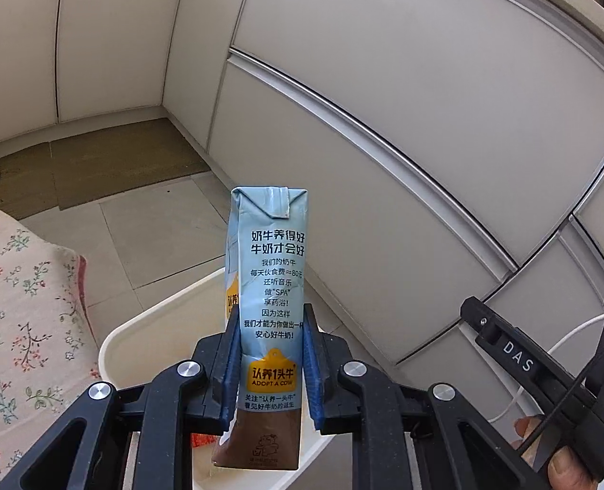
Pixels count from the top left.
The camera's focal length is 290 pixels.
Q1. please estimate depth for the spot at x=231, y=390
a: 1 inch
b: 3 inches
A1. b

Q2. please estimate depth for the spot at x=296, y=83
a: 10 inches
b: 5 inches
c: 19 inches
A2. c

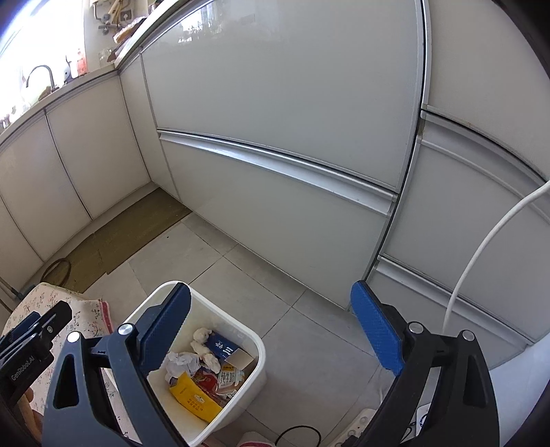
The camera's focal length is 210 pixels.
Q3. please estimate depth for the spot at x=107, y=134
a: 28 inches
b: 47 inches
A3. a

Q4. please estimate depth for the spot at x=164, y=243
a: 21 inches
b: 31 inches
c: 15 inches
A4. b

